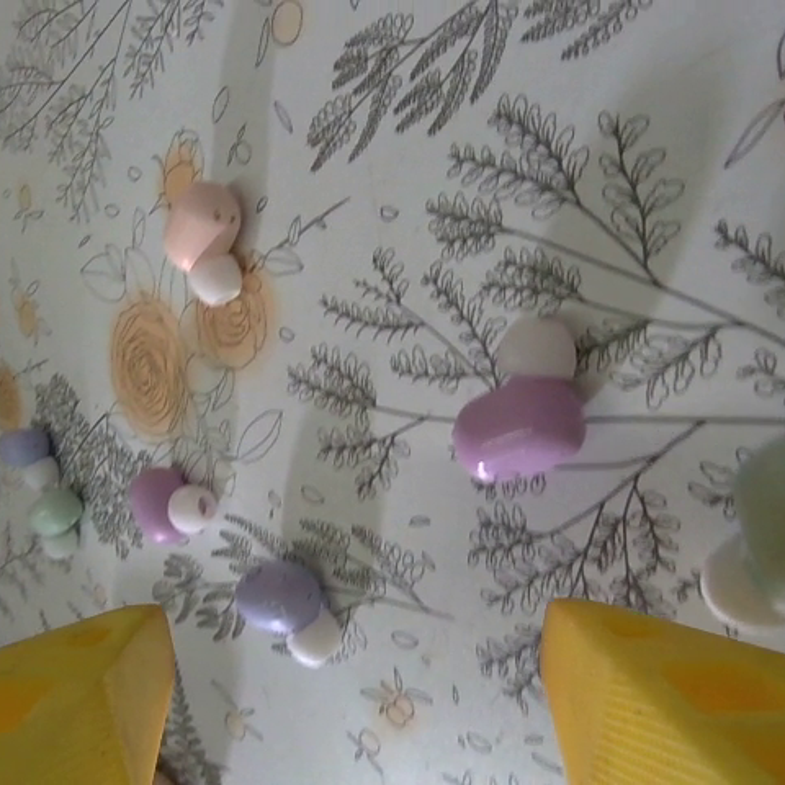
After exchanging the two side halves of this picture, would the right half contain the pink earbud at [205, 219]?
Answer: yes
Rebuilding this photo as paper cutout layers, should the lilac earbud at [520, 429] be placed in front of the pink earbud at [205, 219]?
Answer: yes
Suppose someone stood far beyond both objects, looking straight back toward the camera. Which would be nearer to them, the pink earbud at [205, 219] or the lilac earbud at [520, 429]?
Answer: the pink earbud
Should someone behind the camera, looking the same way, grab the pink earbud at [205, 219] with their left or right hand to avoid reaching across their body?
Answer: left
